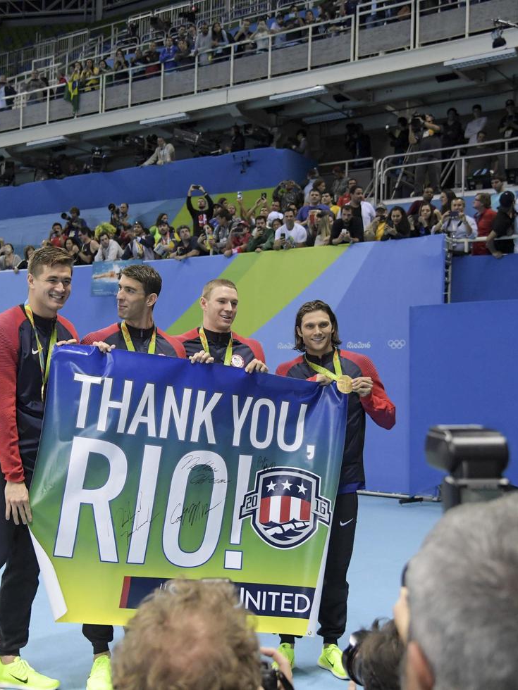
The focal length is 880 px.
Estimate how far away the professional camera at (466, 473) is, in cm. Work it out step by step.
Edge pixels: (458, 424), (479, 502)
Physical size ≈ 10.7 cm
Size in pixels = √((479 - 458)² + (502 - 424)²) = 81 px
Distance from the camera = focal length · physical size / size in pixels = 880 · 10.7 / 81 = 116.2 cm
